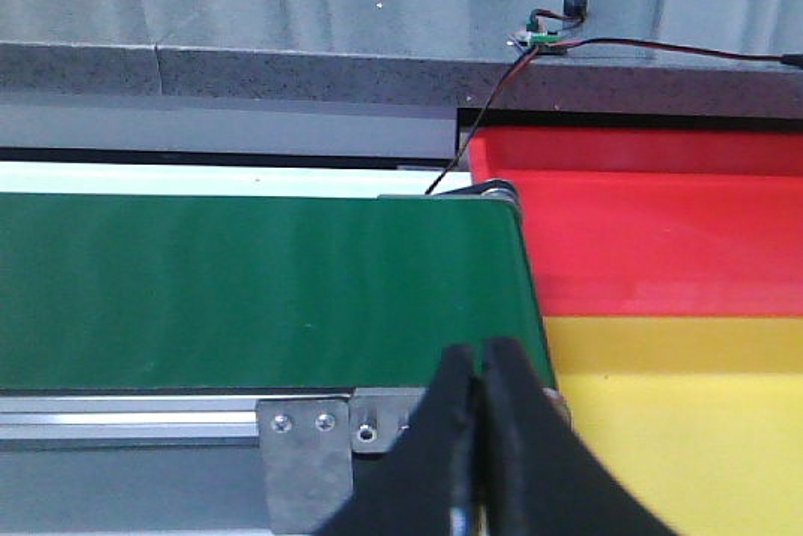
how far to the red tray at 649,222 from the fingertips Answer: 43.1 centimetres
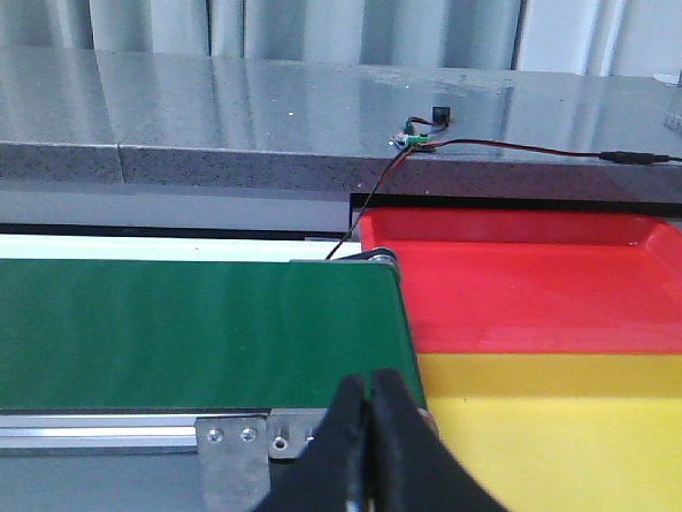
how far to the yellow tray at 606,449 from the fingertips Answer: 27.9 centimetres
